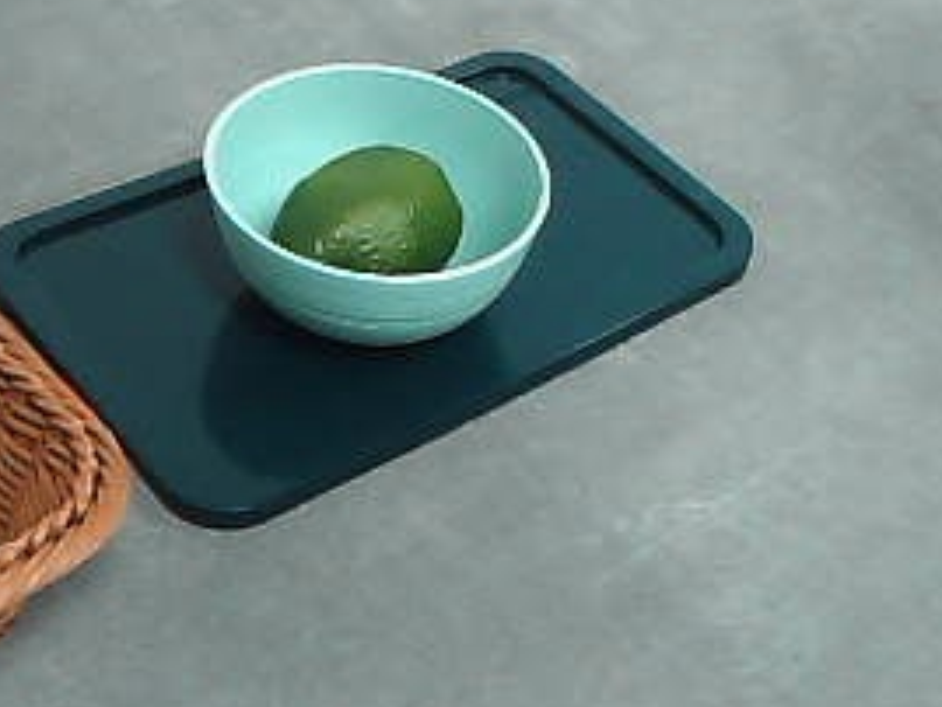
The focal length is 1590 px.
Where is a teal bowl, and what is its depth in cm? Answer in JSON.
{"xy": [302, 117], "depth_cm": 57.8}
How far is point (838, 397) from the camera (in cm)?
58.8
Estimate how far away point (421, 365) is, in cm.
56.6
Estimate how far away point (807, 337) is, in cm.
60.9
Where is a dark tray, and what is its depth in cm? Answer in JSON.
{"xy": [239, 411], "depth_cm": 53.9}
